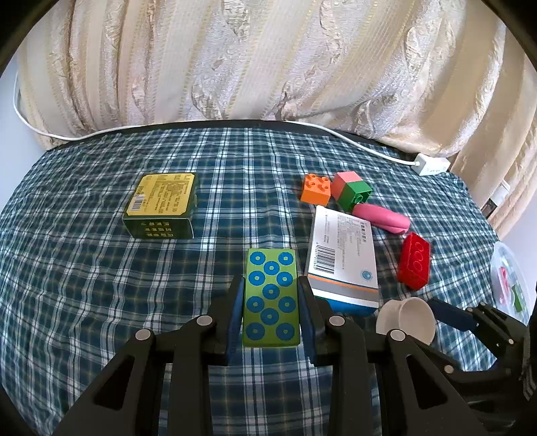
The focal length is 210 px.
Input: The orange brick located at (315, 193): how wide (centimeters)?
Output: About 3.2 centimeters
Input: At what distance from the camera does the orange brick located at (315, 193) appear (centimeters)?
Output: About 22.6 centimeters
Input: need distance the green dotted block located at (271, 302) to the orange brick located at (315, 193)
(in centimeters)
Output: About 15.1 centimeters
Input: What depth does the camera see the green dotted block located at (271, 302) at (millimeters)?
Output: About 108 millimeters
